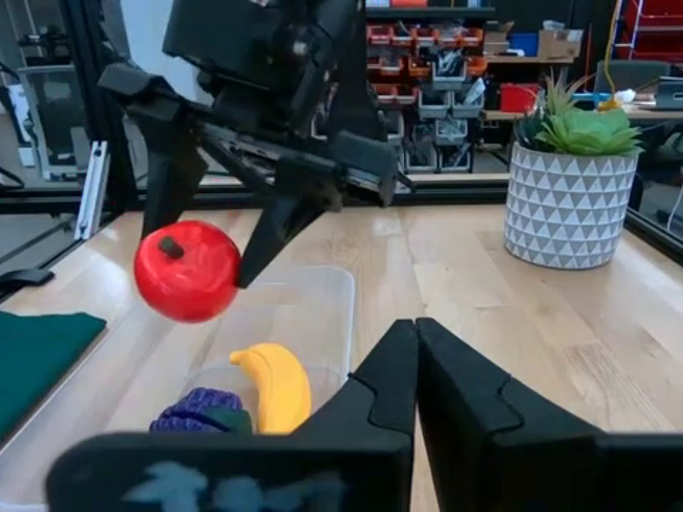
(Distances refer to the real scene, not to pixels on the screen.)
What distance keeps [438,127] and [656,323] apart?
1.819 m

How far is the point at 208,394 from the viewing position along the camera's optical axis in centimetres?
26.7

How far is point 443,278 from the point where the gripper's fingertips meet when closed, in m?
0.389

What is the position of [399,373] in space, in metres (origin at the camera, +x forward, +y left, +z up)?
(0.075, -0.009, -0.019)

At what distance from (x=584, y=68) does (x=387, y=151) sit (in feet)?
12.815

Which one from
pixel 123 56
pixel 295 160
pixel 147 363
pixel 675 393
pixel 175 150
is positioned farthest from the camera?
pixel 123 56

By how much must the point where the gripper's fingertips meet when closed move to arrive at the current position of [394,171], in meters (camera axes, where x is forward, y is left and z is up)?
(0.143, -0.013, 0.065)

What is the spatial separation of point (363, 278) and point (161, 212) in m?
0.258

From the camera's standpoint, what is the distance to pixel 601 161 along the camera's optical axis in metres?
0.436

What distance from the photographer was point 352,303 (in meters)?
0.444

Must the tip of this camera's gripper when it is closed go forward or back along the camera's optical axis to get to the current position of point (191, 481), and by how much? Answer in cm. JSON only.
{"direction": "back", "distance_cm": 7.2}

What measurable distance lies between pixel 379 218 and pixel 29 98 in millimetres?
3168

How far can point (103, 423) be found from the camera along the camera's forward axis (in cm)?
31.2

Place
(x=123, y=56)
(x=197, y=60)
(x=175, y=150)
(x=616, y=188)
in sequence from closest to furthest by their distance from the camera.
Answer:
(x=197, y=60)
(x=175, y=150)
(x=616, y=188)
(x=123, y=56)

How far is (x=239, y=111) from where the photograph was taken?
0.892 ft

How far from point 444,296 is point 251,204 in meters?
0.370

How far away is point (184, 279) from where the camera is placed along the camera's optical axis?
9.66 inches

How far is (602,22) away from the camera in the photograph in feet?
10.873

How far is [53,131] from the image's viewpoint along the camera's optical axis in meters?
2.968

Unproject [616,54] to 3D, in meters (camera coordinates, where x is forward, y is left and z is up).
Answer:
(3.374, -2.101, 1.536)

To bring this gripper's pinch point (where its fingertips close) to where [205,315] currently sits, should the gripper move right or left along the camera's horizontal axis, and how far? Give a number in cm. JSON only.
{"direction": "left", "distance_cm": 9.0}

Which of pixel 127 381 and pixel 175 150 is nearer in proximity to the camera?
pixel 175 150

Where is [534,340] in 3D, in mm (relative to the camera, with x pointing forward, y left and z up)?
(377, -162, -71)

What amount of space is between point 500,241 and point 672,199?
304.8 cm

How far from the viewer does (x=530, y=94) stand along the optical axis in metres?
2.146

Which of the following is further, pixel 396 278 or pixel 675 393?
pixel 396 278

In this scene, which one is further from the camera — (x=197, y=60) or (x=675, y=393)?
(x=675, y=393)
